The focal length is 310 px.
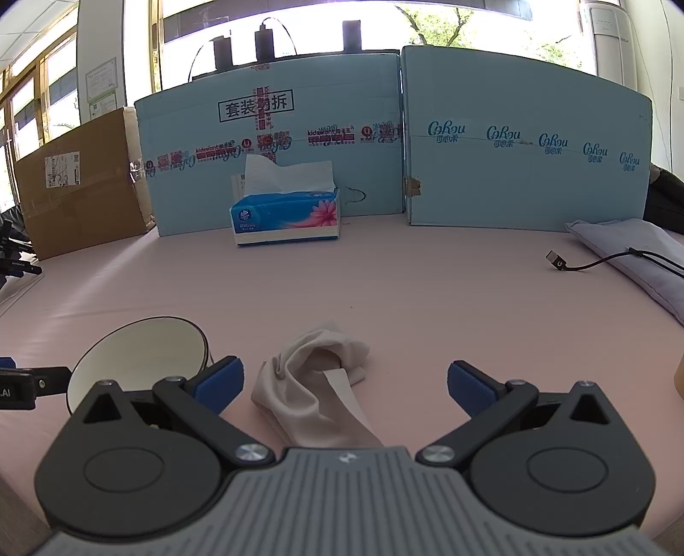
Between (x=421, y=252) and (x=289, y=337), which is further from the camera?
(x=421, y=252)

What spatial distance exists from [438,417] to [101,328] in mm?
366

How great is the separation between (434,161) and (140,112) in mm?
519

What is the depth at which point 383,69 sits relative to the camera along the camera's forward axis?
0.42 m

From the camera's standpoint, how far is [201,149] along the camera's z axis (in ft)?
1.56

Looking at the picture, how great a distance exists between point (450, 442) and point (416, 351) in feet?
0.62

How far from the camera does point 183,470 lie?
0.158ft

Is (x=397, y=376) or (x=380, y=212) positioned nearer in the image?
(x=397, y=376)

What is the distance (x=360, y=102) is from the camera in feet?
1.46

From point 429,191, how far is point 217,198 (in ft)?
1.18

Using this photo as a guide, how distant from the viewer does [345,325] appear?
0.922 feet

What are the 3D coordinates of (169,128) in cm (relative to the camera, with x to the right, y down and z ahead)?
(-30.9, -27.5, 45.1)

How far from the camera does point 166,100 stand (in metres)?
0.42

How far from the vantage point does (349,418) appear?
16.4 cm

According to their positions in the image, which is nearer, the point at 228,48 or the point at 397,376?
the point at 397,376

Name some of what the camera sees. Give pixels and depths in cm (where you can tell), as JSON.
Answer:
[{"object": "blue tissue box", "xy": [287, 214], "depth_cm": 43.0}, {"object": "USB plug", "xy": [560, 263], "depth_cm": 33.1}, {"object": "back before light-blue cardboard panels", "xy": [513, 150], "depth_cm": 39.4}, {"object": "bowl", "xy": [141, 355], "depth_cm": 20.4}, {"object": "crumpled beige cloth", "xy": [316, 385], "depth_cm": 18.9}, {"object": "grey pouch", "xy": [627, 235]}]

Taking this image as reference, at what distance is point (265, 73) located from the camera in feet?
1.37

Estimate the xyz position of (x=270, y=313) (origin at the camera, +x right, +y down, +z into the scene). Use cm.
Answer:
(-7.2, 2.9, 30.5)
